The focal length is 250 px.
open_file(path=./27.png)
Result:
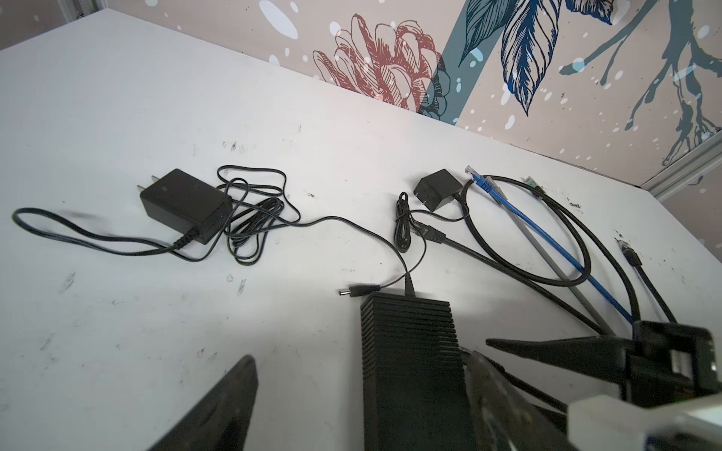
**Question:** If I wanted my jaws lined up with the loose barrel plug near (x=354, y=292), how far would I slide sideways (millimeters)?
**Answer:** Left by 2 mm

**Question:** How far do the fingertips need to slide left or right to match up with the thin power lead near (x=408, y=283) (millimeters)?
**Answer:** Right by 44 mm

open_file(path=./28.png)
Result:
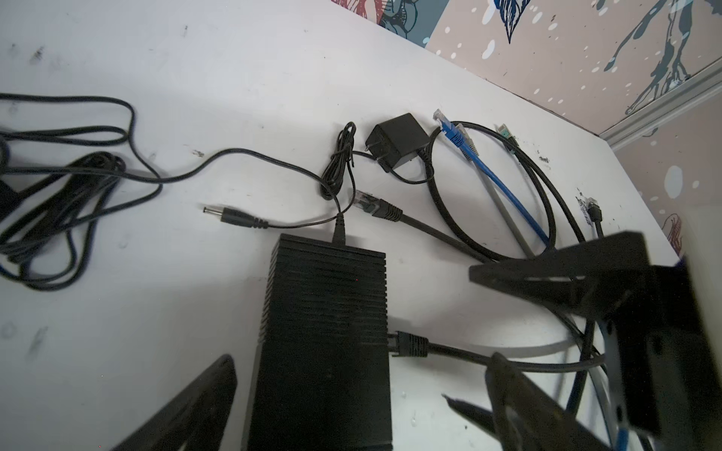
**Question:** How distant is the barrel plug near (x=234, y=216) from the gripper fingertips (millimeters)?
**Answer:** 107 mm

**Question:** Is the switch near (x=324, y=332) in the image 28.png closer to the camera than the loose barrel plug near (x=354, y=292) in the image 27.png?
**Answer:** Yep

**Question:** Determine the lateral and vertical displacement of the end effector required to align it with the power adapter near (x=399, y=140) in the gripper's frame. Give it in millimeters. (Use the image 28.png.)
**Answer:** Right by 37 mm, up by 47 mm

